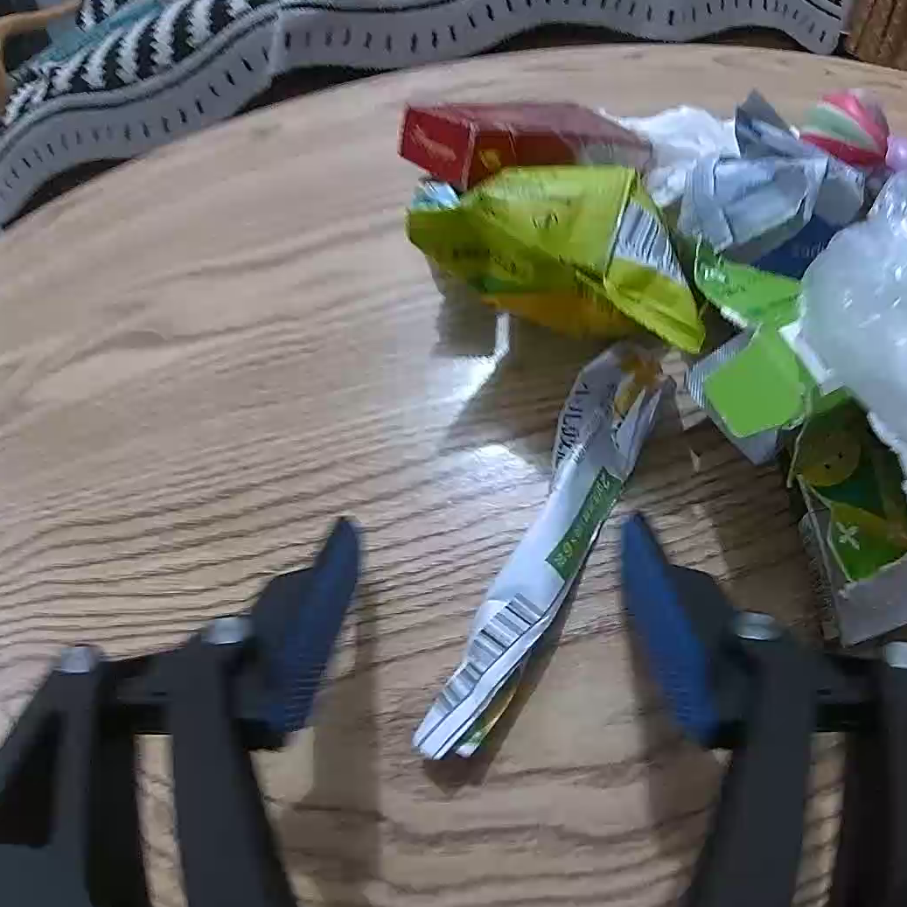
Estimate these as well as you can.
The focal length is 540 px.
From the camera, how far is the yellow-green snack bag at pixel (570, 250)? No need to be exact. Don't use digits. five inches
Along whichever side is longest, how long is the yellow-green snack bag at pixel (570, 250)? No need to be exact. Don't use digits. three inches
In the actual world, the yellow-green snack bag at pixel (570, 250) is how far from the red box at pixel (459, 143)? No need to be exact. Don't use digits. three inches
